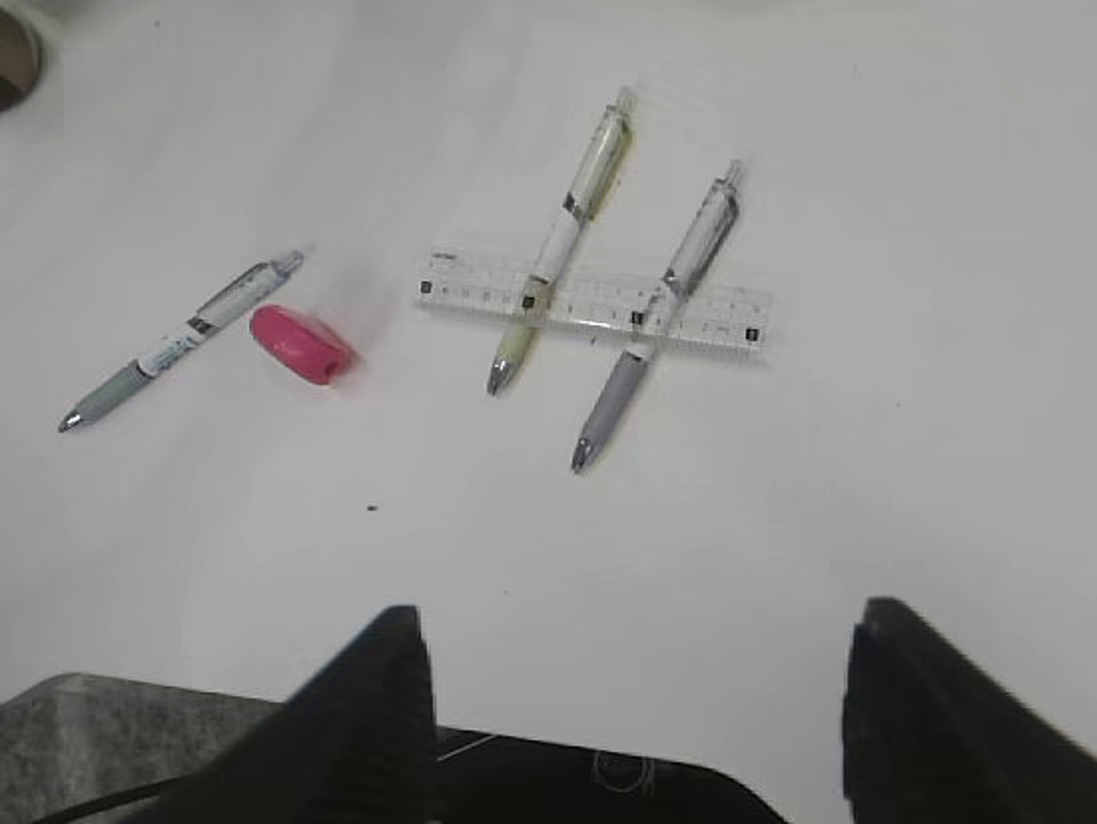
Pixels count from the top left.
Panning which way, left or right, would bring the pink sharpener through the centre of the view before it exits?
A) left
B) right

A)

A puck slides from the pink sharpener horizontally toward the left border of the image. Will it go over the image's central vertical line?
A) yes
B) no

B)

